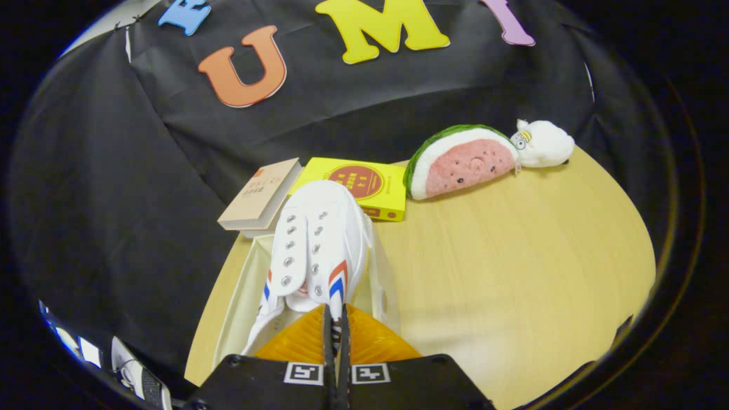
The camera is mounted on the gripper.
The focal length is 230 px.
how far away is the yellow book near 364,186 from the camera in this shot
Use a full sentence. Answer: The z-distance from the camera to the yellow book near 364,186 is 20.1in.
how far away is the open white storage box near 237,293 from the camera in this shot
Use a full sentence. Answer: The z-distance from the camera to the open white storage box near 237,293 is 9.4in.
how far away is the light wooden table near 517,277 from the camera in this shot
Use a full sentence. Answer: The z-distance from the camera to the light wooden table near 517,277 is 11.8in.
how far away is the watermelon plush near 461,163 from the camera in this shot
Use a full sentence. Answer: The z-distance from the camera to the watermelon plush near 461,163 is 17.6in.
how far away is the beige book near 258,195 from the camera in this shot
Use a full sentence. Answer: The z-distance from the camera to the beige book near 258,195 is 20.6in.
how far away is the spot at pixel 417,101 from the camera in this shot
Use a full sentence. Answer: The z-distance from the camera to the spot at pixel 417,101 is 25.5in.
